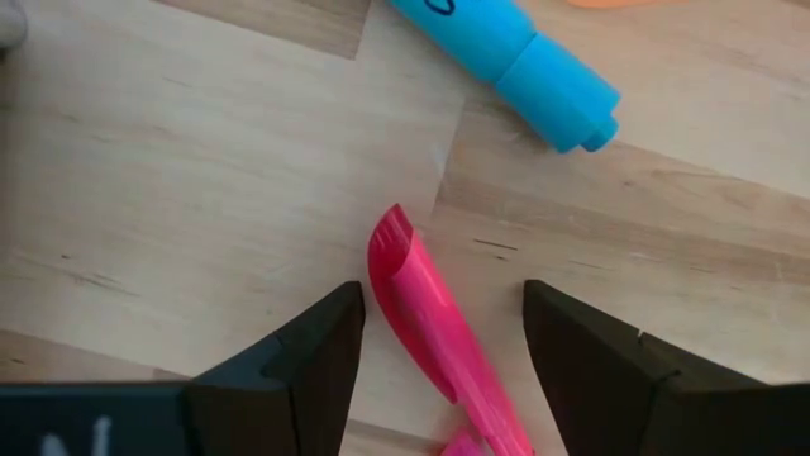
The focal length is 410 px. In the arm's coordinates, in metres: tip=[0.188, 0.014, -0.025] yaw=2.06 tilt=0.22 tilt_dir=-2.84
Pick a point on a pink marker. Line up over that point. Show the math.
Pink marker: at (424, 316)
Where the gripper would land: (446, 303)
Offset right in the picture ≈ -0.007 m
Offset up in the picture ≈ 0.000 m
Picture right, in the arm's axes = (cos(yaw), sin(yaw)) = (cos(2.06), sin(2.06)) = (-0.470, 0.883)
Picture up, in the arm's axes = (-sin(yaw), cos(yaw)) = (-0.883, -0.470)
Move = offset right × picture right + offset up × picture up = -0.007 × (-0.470, 0.883) + 0.000 × (-0.883, -0.470) = (0.003, -0.006) m
New position = tip + move = (0.188, 0.014) + (0.003, -0.006) = (0.191, 0.008) m
Length of the move = √(0.003² + (-0.006)²) = 0.007 m
Lined up before moving (within 0.02 m)? 0.007 < 0.02, so yes
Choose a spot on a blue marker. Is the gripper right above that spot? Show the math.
Blue marker: at (519, 57)
Where the gripper would land: (446, 303)
Offset right in the picture ≈ 0.012 m
Offset up in the picture ≈ 0.057 m
Picture right, in the arm's axes = (cos(yaw), sin(yaw)) = (cos(2.06), sin(2.06)) = (-0.470, 0.883)
Picture up, in the arm's axes = (-sin(yaw), cos(yaw)) = (-0.883, -0.470)
Move = offset right × picture right + offset up × picture up = 0.012 × (-0.470, 0.883) + 0.057 × (-0.883, -0.470) = (-0.056, -0.016) m
New position = tip + move = (0.188, 0.014) + (-0.056, -0.016) = (0.132, -0.002) m
Length of the move = √((-0.056)² + (-0.016)²) = 0.058 m
Lined up (within 0.02 m)? 0.058 ≥ 0.02, so no
